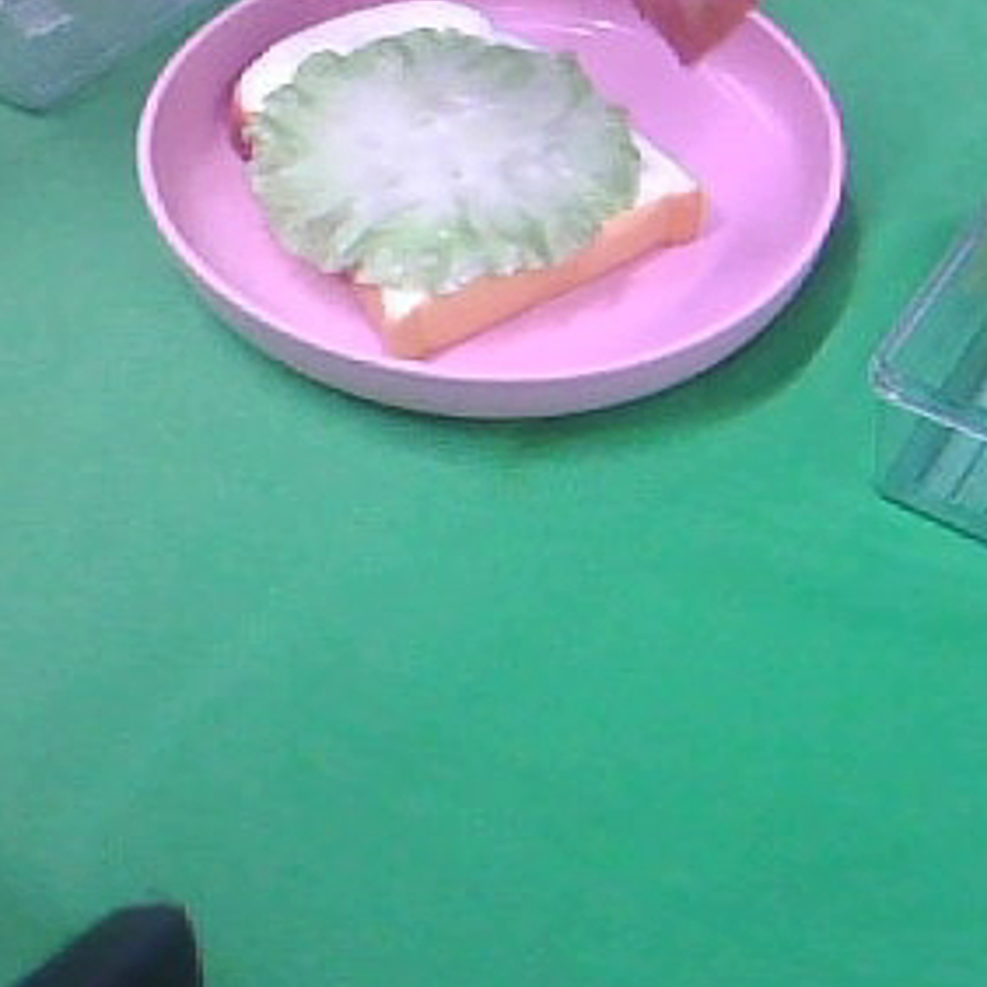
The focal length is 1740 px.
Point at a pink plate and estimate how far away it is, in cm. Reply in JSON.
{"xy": [754, 120], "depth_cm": 55.9}
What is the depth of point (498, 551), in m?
0.451
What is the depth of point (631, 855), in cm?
39.6
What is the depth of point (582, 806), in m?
0.403
